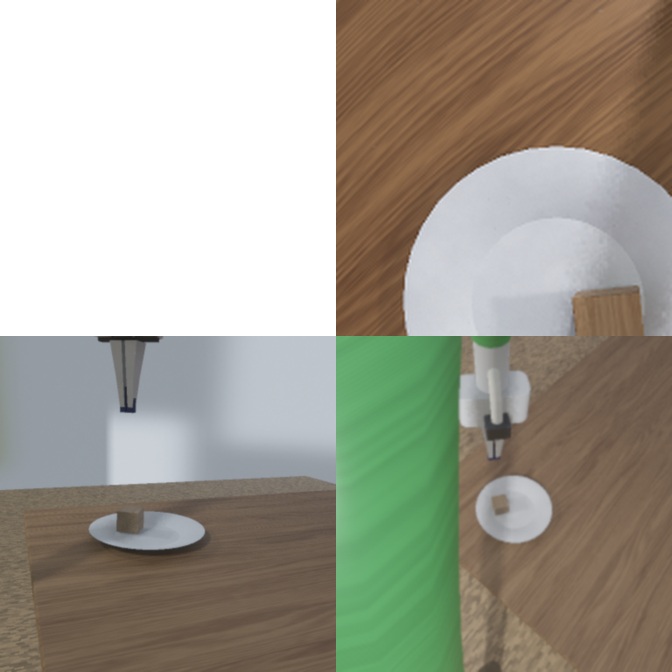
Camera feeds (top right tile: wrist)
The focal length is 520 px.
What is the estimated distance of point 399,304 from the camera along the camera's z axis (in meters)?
0.32

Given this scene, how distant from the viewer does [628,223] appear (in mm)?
280

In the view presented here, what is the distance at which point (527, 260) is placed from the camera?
29.6 cm

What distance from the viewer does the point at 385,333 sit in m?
0.32

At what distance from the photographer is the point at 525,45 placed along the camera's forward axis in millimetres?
318

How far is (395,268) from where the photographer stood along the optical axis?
319 millimetres
